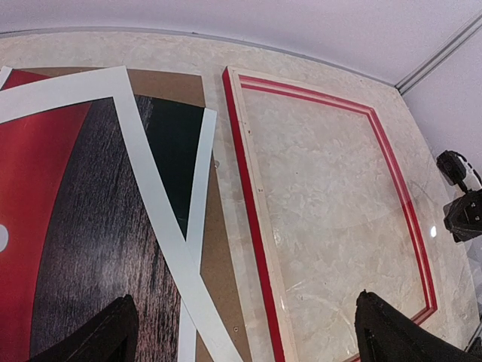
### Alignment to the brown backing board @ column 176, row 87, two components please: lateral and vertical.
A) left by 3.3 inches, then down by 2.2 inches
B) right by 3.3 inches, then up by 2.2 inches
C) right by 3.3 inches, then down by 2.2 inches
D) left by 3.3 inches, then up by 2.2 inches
D

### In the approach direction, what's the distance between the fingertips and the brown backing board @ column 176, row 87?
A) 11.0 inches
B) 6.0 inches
A

